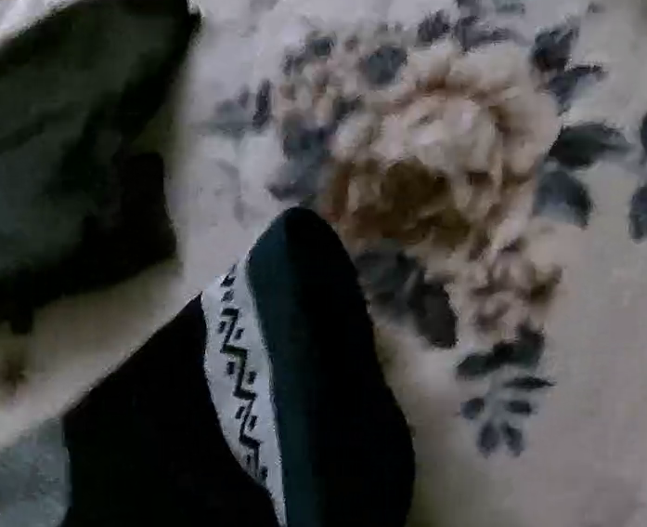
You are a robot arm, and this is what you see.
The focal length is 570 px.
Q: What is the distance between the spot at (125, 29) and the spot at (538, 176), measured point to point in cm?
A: 24.4 cm
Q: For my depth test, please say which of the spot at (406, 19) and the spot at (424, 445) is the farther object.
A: the spot at (406, 19)
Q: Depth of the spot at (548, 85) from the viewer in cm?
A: 18.8 cm
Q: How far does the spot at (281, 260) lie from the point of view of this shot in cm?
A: 15.4 cm
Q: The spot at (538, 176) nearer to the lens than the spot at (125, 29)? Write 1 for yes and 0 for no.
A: 1
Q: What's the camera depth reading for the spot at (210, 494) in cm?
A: 16.1 cm
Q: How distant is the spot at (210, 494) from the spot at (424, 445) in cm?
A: 6.7 cm
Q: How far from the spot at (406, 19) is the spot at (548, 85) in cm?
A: 7.5 cm
